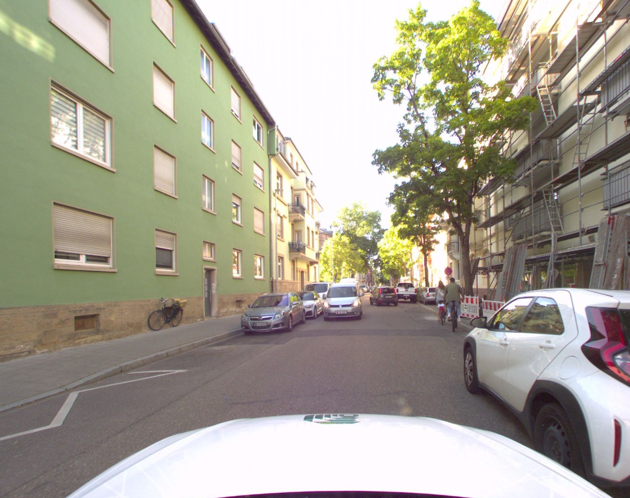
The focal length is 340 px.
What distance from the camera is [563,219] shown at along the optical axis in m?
13.0

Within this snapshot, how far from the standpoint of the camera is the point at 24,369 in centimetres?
658

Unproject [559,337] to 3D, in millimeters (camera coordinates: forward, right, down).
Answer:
(2488, 1898, 675)

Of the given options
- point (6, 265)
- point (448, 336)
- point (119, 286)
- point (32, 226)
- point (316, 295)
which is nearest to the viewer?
point (6, 265)

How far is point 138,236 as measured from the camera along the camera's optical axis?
37.4 feet

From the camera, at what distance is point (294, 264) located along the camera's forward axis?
103ft

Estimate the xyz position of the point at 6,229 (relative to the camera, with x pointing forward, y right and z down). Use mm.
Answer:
(7484, -6542, -373)

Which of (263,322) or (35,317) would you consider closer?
(35,317)

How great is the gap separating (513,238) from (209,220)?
1452 centimetres

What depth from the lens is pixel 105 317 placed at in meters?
9.72

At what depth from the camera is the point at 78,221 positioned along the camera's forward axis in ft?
30.7

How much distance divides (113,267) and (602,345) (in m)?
11.4

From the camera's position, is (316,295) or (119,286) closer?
(119,286)

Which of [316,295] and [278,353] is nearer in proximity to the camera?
[278,353]

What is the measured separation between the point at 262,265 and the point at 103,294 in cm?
1372

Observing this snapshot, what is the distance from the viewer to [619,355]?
6.90 feet

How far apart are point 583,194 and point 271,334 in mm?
10661

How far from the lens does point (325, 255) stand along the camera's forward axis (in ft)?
209

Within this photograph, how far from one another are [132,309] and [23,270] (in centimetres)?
341

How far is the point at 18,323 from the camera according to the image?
744cm

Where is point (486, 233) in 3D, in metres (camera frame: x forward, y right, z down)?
(22.66, 11.66, -1.03)

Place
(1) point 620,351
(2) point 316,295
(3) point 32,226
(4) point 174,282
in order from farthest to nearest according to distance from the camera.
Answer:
1. (2) point 316,295
2. (4) point 174,282
3. (3) point 32,226
4. (1) point 620,351

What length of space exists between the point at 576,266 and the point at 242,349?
12081 millimetres
